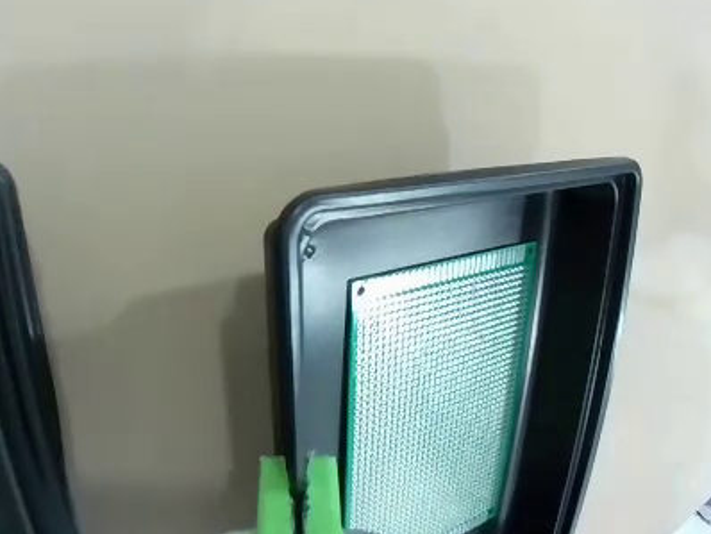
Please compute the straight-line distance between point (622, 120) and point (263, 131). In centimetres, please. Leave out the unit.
19.4

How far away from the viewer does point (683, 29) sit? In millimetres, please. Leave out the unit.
316

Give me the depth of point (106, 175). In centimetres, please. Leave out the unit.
15.6

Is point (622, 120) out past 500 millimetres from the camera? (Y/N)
N.

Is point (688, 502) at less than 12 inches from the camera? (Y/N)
N.

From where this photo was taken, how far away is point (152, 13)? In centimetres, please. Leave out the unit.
15.4

